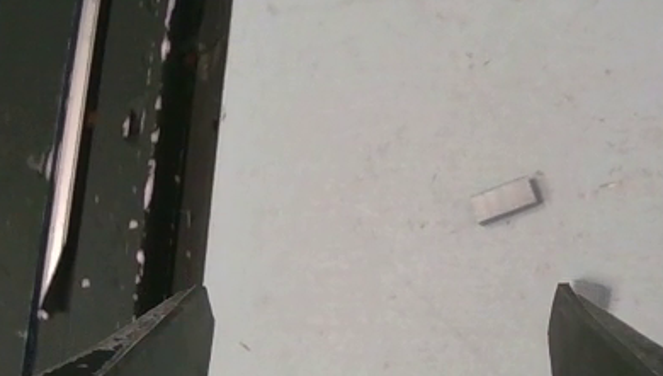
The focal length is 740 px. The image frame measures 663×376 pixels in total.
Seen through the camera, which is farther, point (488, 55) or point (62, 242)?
point (62, 242)

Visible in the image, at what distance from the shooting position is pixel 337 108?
357mm

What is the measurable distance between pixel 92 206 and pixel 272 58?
0.121 meters

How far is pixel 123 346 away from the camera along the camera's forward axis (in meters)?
0.113

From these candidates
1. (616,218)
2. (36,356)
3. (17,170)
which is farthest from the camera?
(17,170)

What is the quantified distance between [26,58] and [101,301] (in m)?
0.151

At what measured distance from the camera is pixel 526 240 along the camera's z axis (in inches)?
12.13

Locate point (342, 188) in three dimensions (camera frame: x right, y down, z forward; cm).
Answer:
(0.6, 0.0, 34.5)

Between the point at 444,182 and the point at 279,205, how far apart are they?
81 mm

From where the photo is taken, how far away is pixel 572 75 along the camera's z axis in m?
0.319

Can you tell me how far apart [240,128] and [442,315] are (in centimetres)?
13.9

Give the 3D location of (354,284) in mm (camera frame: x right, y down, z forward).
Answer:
(11, 44, 331)

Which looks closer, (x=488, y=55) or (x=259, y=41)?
(x=488, y=55)

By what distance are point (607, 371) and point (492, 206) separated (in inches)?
8.18

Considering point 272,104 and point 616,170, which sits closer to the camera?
point 616,170

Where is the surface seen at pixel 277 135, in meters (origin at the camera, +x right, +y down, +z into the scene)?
(-0.026, -0.025, 0.364)

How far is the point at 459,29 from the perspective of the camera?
344 millimetres

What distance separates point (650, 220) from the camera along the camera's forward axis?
0.958 feet

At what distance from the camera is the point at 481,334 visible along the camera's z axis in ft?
1.001

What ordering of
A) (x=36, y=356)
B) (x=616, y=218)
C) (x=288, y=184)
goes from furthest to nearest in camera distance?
(x=36, y=356)
(x=288, y=184)
(x=616, y=218)

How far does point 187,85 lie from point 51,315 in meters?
0.137

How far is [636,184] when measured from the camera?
29.8 cm

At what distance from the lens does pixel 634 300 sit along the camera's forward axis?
28.6 centimetres
